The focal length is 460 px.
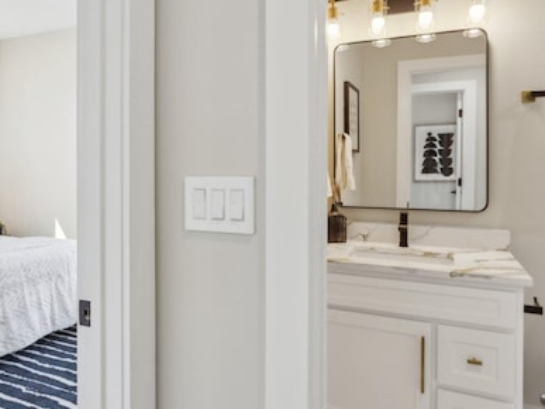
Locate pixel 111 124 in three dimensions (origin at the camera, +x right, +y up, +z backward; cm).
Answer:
(-31, 16, -87)

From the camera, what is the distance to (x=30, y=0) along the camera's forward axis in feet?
11.9

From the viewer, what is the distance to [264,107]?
870 mm

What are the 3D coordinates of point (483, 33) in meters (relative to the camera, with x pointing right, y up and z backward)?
(1.04, 0.85, -2.27)

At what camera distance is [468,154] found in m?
2.36

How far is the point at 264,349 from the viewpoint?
35.8 inches

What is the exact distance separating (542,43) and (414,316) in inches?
56.4

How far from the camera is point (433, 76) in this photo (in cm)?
241

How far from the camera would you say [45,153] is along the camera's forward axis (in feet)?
15.2

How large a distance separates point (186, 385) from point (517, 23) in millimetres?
2248

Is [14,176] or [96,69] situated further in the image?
[14,176]

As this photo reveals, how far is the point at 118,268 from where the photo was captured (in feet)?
2.90

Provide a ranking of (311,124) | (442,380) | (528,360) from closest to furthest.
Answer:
(311,124)
(442,380)
(528,360)

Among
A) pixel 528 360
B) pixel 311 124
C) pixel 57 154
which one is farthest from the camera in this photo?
pixel 57 154

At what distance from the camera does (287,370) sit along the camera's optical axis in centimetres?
89

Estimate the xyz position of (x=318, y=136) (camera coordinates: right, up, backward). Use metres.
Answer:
(0.09, 0.13, -0.87)

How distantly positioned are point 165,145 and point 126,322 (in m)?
0.36

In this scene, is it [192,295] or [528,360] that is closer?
[192,295]

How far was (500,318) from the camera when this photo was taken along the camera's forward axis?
6.12 ft

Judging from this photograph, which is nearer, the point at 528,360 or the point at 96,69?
the point at 96,69

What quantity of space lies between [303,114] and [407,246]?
176 centimetres

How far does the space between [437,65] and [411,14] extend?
0.31 meters

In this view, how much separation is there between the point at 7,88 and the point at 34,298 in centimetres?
291
